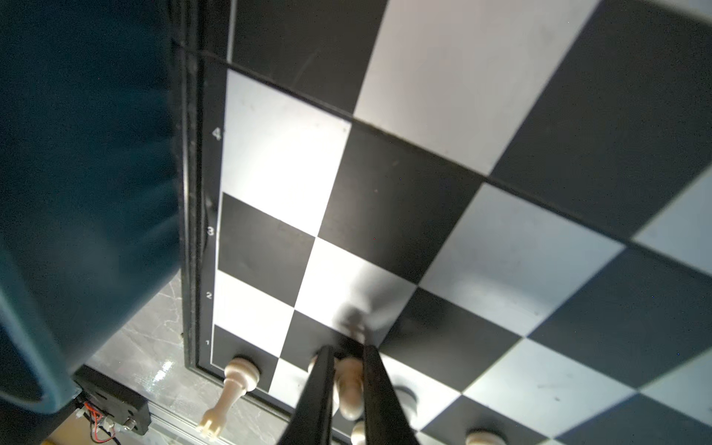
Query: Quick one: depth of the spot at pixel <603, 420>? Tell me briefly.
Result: Seen from the camera, the spot at pixel <603, 420> lies at a depth of 3.3in.
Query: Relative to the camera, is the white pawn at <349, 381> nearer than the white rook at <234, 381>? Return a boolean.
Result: true
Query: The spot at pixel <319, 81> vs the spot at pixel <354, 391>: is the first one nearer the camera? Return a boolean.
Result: true
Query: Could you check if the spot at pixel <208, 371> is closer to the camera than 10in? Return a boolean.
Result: true
